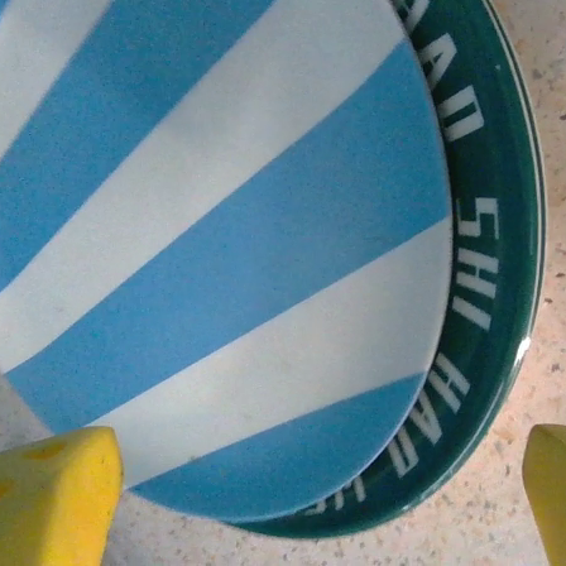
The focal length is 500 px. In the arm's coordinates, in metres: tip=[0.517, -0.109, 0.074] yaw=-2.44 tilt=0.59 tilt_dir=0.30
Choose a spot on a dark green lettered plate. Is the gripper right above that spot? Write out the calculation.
Dark green lettered plate: at (495, 250)
Spot straight below the gripper: (395, 379)
Offset right in the image: about 0.023 m
Offset up in the image: about 0.035 m
Image right, in the arm's axes = (cos(yaw), sin(yaw)) = (cos(-2.44), sin(-2.44)) = (-0.764, -0.645)
Image up, in the arm's axes = (-sin(yaw), cos(yaw)) = (0.645, -0.764)
Move = offset right * image right + offset up * image up = 0.023 * (-0.764, -0.645) + 0.035 * (0.645, -0.764) = (0.005, -0.042) m
Goal = tip + move = (0.517, -0.109) + (0.005, -0.042) = (0.522, -0.151) m
Length of the move = sqrt(0.005^2 + (-0.042)^2) = 0.042 m
Lined up (within 0.02 m)? 0.042 >= 0.02, so no
